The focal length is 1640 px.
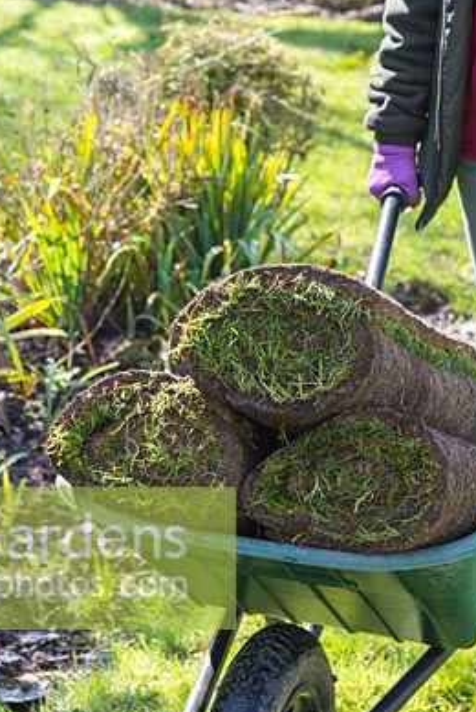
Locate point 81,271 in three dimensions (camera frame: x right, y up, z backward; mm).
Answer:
(-408, 220, -4281)

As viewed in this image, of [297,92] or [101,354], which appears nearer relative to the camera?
[101,354]

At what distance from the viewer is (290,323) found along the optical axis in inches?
87.5

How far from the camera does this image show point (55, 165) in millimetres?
4473

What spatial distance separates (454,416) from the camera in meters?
2.43

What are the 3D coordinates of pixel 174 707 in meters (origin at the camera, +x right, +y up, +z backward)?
(-0.11, -0.64, -3.08)

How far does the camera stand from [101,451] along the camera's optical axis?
229cm

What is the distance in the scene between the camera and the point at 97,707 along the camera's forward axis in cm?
307

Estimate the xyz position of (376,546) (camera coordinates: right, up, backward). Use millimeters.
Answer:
(177, -243, -2121)

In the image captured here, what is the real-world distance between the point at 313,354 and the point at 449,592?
0.36m

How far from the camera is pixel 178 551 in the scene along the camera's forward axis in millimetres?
2230

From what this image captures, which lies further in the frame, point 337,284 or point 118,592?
point 118,592

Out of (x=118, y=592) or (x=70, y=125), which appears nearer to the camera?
(x=118, y=592)

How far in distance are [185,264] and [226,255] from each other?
145 millimetres

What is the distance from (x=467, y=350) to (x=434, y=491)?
1.48ft

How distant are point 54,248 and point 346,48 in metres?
4.39

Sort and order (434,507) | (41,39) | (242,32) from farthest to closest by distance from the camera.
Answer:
(41,39) → (242,32) → (434,507)

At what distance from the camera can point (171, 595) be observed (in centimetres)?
351

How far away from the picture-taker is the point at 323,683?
2.54 meters

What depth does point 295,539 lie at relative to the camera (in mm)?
2174

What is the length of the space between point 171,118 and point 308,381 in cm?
238

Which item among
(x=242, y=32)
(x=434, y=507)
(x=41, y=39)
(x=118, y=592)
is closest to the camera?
(x=434, y=507)

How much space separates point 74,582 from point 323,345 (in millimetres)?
1481
